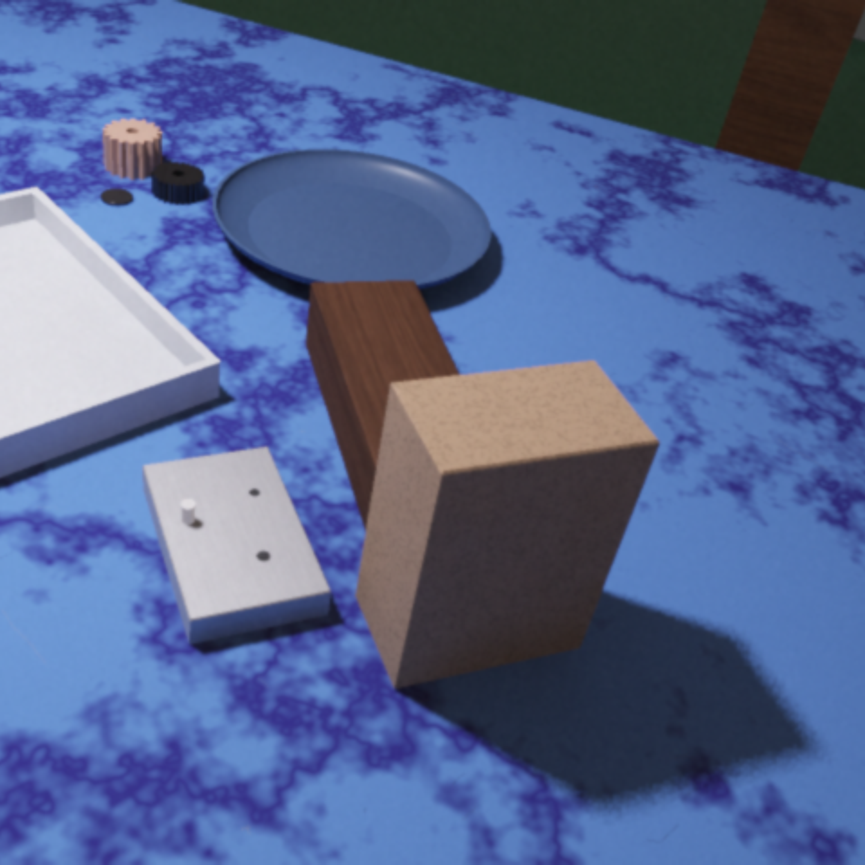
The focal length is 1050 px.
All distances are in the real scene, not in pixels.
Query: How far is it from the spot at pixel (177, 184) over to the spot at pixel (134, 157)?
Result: Around 0.037m
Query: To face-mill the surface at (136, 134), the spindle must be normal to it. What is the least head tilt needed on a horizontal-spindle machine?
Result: Around 89°
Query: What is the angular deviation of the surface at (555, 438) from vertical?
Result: Around 90°
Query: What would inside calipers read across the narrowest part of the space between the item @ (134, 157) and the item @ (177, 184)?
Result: Around 0.008m
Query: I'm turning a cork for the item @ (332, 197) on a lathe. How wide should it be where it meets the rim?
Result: Around 0.149m
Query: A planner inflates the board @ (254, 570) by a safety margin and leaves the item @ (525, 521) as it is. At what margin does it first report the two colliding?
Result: Around 0.012m
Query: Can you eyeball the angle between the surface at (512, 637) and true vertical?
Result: Around 0°
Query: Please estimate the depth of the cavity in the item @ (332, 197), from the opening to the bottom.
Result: Around 0.013m
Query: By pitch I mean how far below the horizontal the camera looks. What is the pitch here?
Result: Around 39°
